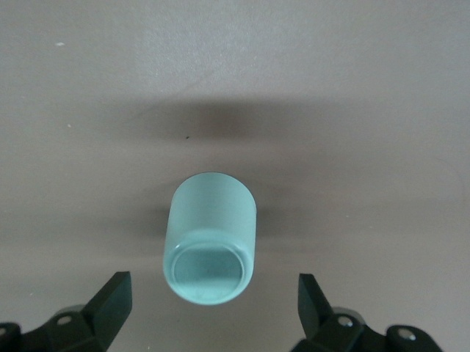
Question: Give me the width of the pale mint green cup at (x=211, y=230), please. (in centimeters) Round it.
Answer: roughly 6 centimeters

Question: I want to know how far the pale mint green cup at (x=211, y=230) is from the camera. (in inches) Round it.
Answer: roughly 7 inches

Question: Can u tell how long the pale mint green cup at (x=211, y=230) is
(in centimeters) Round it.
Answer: roughly 10 centimeters

